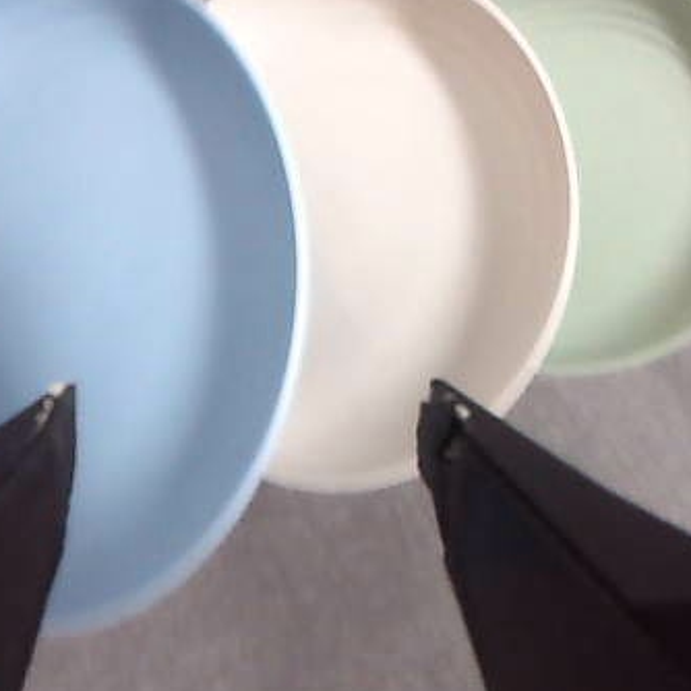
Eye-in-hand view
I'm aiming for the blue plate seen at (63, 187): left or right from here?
Left.
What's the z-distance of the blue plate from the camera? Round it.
About 31 cm.
